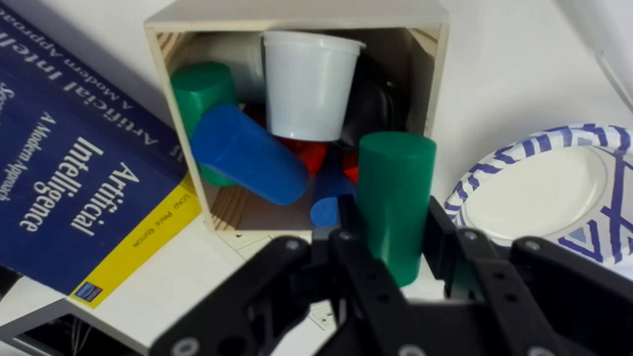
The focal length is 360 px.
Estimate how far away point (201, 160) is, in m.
0.160
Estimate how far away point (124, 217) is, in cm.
25.4
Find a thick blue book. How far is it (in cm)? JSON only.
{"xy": [100, 201], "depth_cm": 24.6}
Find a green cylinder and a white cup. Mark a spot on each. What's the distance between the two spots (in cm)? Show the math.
Green cylinder: pixel (396, 156), depth ≈ 13.6 cm
White cup: pixel (310, 58), depth ≈ 15.4 cm
Gap across the image ≈ 5.4 cm
Depth gap = 15.4 - 13.6 = 1.8 cm
Straight-line distance = sqrt(gap across the image^2 + depth gap^2) = sqrt(5.4^2 + 1.8^2) = 5.7 cm
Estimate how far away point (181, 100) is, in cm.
17.2
